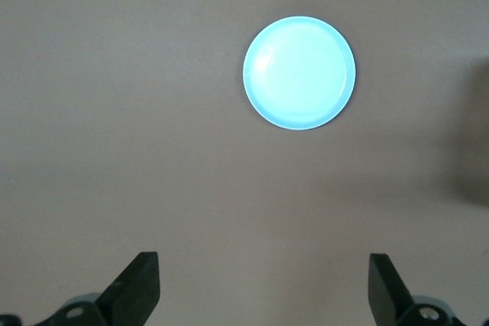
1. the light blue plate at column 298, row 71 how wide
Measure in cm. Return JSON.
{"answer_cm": 18.6}
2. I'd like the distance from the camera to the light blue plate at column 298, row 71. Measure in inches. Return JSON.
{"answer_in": 23.6}
